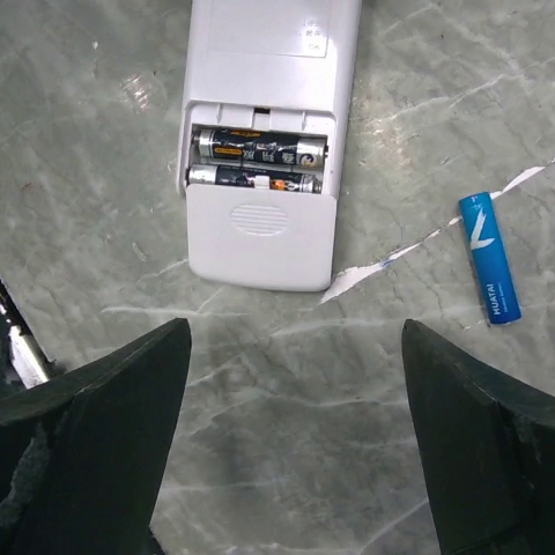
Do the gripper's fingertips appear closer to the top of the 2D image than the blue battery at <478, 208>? No.
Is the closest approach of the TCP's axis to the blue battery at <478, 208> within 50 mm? no
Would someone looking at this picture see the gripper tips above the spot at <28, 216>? No.
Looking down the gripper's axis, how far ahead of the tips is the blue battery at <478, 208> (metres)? Roughly 0.029 m ahead of the tips.
